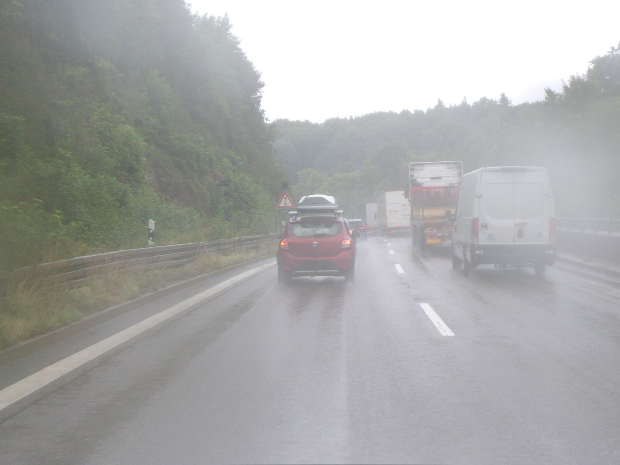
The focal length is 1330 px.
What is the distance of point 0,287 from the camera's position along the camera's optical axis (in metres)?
15.8

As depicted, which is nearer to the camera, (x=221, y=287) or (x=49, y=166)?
(x=221, y=287)

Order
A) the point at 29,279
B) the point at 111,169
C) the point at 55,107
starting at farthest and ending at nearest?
1. the point at 111,169
2. the point at 55,107
3. the point at 29,279

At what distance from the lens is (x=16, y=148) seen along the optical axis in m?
31.0

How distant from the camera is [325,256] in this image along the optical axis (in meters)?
28.2

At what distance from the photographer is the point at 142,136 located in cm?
5856

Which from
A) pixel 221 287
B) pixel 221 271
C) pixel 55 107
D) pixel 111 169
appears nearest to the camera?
pixel 221 287

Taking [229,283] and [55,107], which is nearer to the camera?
[229,283]

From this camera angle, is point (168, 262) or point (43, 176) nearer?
point (168, 262)

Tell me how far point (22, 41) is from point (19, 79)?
4669 mm

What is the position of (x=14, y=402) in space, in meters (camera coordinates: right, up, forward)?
(-2.42, -1.39, 10.94)

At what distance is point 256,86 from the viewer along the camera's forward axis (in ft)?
260

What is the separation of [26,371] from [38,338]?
1931 mm

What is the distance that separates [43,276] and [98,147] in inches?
1130

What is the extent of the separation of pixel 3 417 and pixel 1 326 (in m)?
4.54

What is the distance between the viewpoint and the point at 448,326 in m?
17.7

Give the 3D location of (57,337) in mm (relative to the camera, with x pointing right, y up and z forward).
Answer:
(-2925, -1210, 15439)

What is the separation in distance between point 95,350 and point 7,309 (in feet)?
3.48

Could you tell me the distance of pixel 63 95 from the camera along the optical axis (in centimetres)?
4730

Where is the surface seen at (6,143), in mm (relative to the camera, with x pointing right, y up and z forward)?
(-6679, 1955, 29322)

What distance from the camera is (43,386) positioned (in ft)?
39.2

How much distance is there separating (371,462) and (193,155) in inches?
2660

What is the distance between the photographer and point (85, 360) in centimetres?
1397
